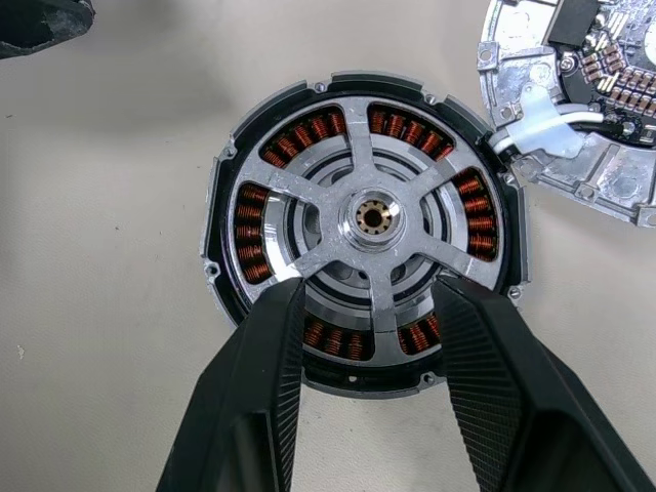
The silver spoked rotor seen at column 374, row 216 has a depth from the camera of 0.115m.
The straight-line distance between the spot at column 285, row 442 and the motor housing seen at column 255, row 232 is 0.065m.
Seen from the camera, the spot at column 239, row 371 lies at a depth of 0.062m.
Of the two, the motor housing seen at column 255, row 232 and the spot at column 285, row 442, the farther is the motor housing seen at column 255, row 232.
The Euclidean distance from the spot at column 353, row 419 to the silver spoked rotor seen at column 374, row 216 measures 0.064m.
